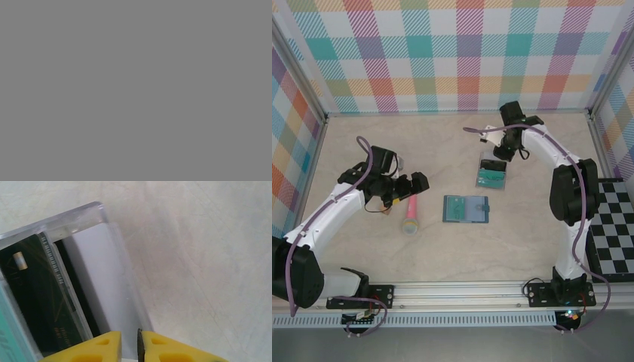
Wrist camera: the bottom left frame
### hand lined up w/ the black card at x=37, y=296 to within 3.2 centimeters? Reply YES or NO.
NO.

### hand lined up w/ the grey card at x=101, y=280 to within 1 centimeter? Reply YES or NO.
NO.

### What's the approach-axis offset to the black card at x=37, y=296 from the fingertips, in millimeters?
Along the gripper's pointing direction, the black card at x=37, y=296 lies ahead of the fingertips by 32 millimeters.

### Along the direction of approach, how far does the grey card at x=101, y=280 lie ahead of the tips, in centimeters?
The approach-axis offset between the TCP and the grey card at x=101, y=280 is 3 centimeters.

